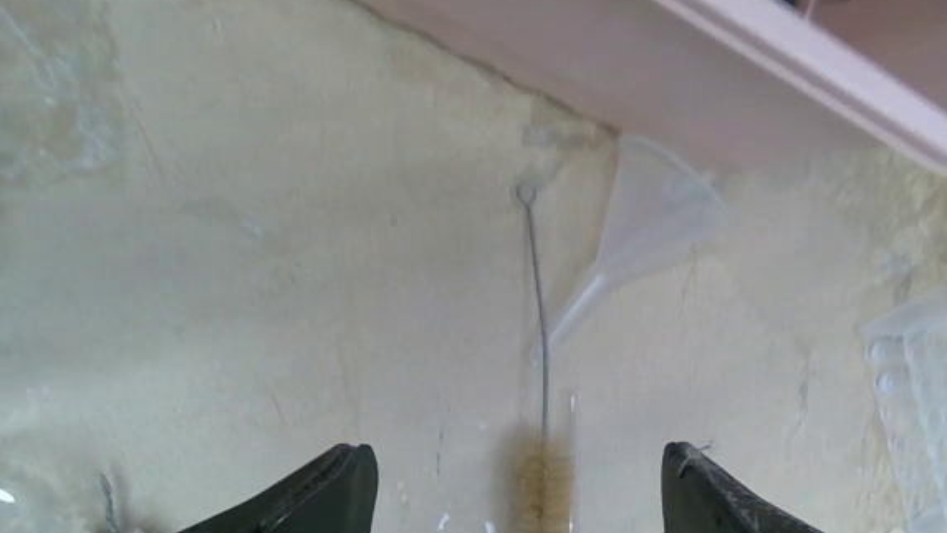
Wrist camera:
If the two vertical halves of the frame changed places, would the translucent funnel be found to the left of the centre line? yes
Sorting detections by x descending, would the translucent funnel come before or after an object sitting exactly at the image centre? before
